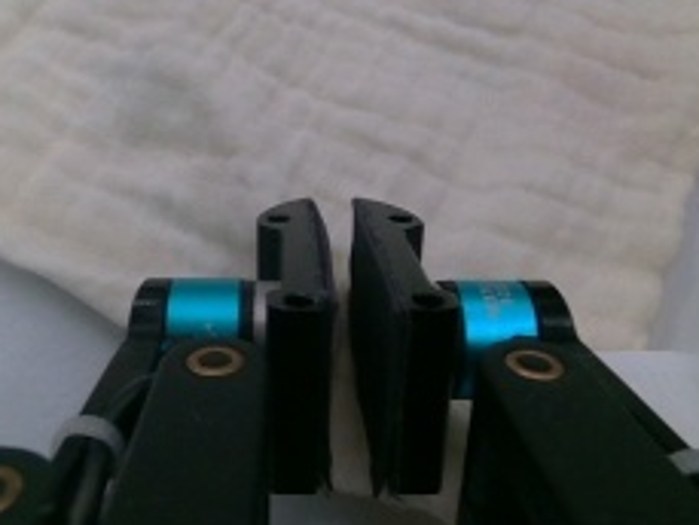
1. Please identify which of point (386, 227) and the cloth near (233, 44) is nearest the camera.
Point (386, 227).
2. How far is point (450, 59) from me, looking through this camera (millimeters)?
~143 mm.
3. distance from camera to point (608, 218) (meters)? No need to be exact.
~0.13 m.
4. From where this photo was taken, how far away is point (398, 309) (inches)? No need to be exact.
~3 in.
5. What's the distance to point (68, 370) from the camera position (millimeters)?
~103 mm.
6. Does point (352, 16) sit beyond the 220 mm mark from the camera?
Nope.
